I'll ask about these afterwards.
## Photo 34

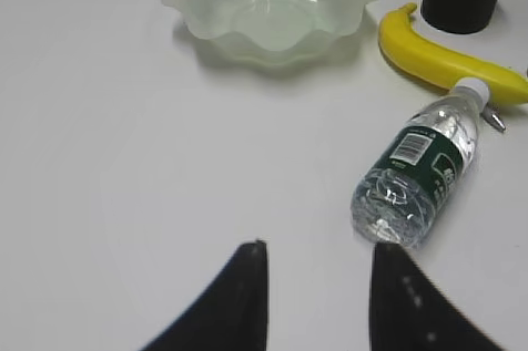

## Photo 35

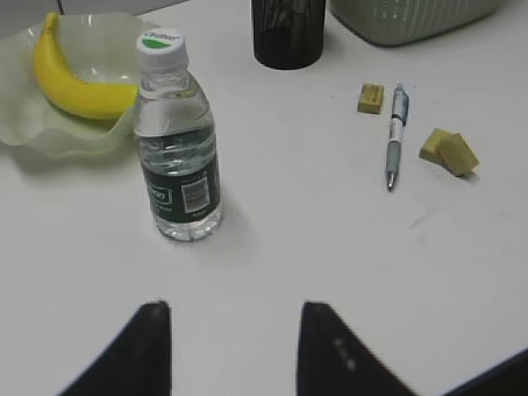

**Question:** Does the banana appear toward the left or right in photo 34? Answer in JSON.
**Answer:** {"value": "right"}

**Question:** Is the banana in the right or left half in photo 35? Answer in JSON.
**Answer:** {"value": "left"}

